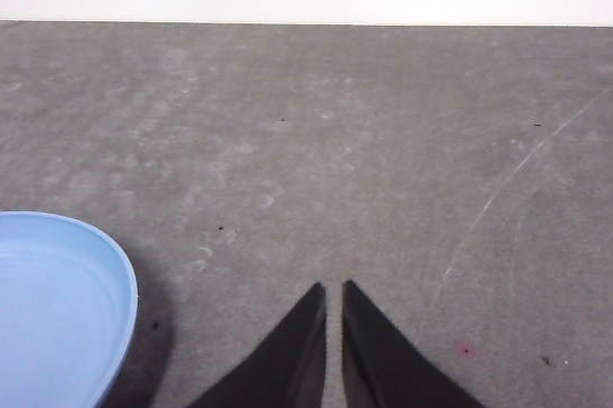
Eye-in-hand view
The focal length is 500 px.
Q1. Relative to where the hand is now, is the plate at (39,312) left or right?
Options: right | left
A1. left

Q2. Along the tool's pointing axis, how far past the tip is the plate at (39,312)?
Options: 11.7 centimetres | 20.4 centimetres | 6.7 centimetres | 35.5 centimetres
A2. 11.7 centimetres

